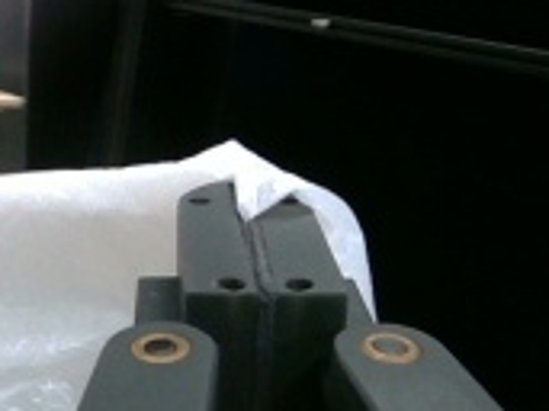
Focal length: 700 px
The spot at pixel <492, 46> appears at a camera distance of 118 cm.
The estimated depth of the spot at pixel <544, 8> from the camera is 120 cm.
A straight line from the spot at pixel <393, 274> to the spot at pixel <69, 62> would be 95 cm long.
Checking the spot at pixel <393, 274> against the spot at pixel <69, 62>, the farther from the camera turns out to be the spot at pixel <69, 62>.
